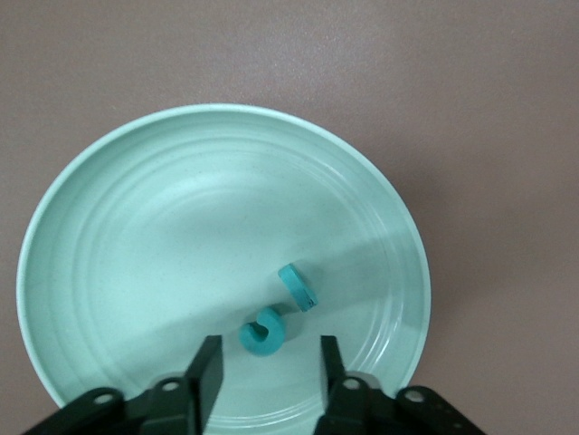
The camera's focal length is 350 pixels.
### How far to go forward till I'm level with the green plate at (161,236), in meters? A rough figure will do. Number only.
0.02

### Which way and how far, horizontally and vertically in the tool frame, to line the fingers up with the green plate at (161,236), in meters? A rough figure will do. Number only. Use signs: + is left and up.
0.06, 0.05

